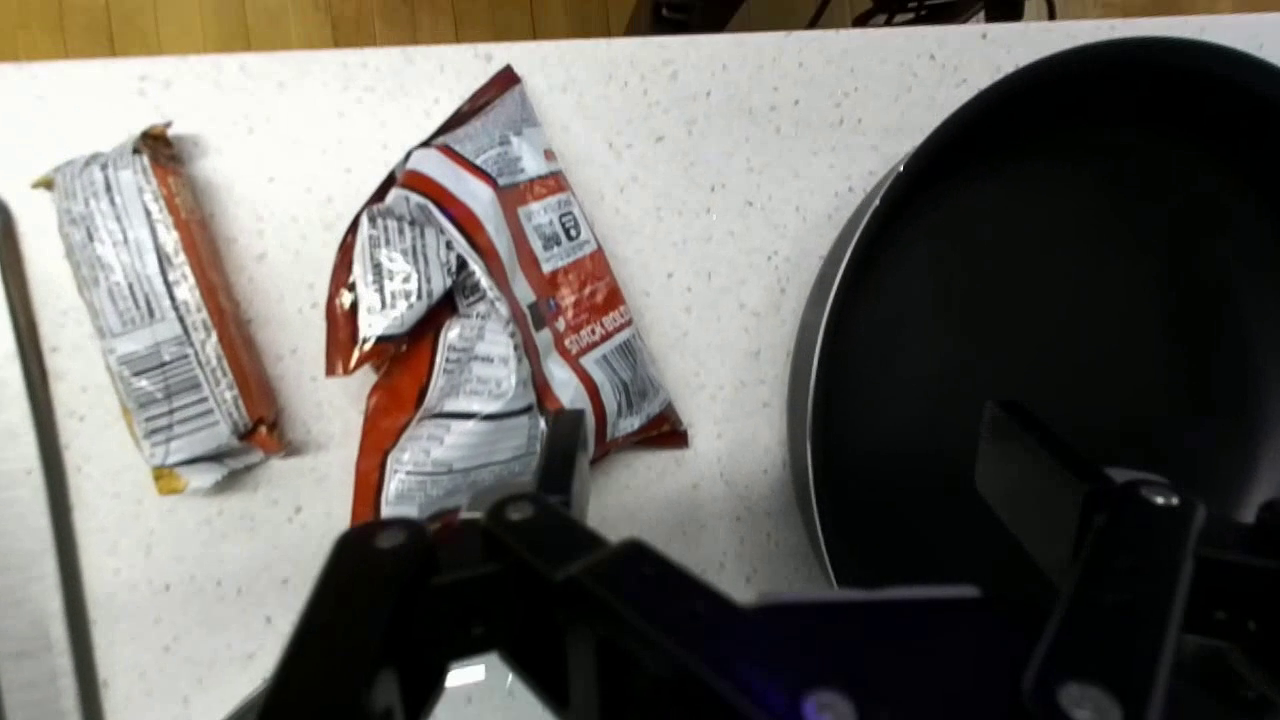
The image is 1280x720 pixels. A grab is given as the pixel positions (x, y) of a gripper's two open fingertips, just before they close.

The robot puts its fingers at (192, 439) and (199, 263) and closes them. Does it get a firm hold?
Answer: No

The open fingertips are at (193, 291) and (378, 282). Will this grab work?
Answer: No

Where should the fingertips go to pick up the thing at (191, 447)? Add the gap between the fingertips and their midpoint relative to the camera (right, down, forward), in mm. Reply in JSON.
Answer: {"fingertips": [[86, 337], [267, 284]], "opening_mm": 61, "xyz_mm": [-164, -14, 256]}

